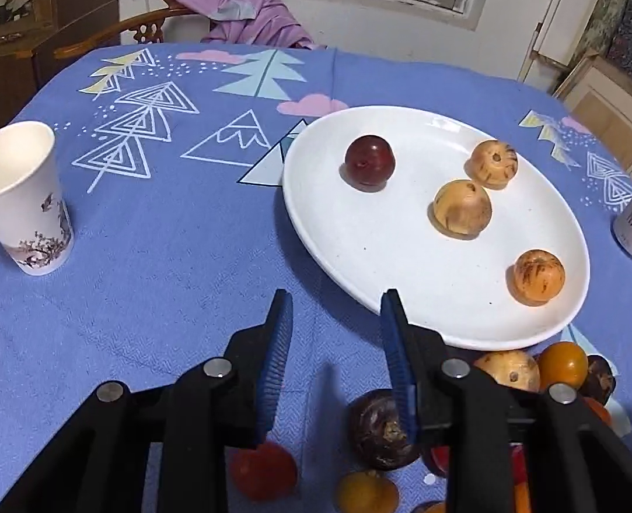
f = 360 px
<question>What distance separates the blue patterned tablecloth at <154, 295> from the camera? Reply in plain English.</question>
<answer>From the viewpoint of this photo, the blue patterned tablecloth at <154, 295> is 0.207 m away.</answer>
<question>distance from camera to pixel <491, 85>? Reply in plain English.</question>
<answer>The camera is separated from pixel <491, 85> by 0.502 m.</answer>
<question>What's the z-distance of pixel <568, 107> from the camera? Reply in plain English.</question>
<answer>The z-distance from the camera to pixel <568, 107> is 1.127 m.</answer>
